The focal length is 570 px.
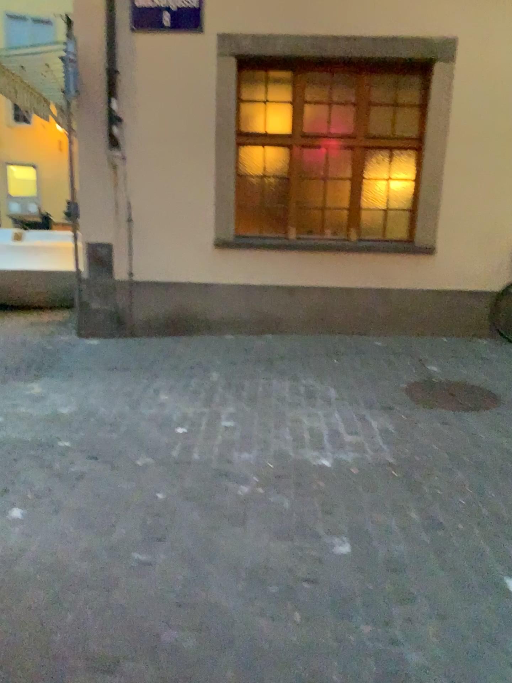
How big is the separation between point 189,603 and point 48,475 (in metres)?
1.41

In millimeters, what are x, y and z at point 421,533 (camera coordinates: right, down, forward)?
(731, 877, 2496)

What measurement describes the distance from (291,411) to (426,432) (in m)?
0.98

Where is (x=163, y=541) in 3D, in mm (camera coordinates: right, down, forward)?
(-391, 879, 2404)

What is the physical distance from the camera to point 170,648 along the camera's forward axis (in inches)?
71.5

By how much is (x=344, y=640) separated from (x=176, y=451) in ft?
5.78

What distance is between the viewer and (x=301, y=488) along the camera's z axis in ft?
9.56

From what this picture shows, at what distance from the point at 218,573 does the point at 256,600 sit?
208 mm

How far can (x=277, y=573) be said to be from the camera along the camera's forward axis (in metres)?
2.19

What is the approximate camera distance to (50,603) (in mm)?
2008

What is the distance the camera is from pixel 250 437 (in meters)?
3.64

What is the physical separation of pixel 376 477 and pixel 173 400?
75.5 inches

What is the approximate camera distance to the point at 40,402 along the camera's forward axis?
434 centimetres

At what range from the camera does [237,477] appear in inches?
119

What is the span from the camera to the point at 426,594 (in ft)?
6.79

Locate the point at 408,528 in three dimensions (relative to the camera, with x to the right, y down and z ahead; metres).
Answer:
(0.69, 0.87, 2.54)

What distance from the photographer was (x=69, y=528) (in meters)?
2.52
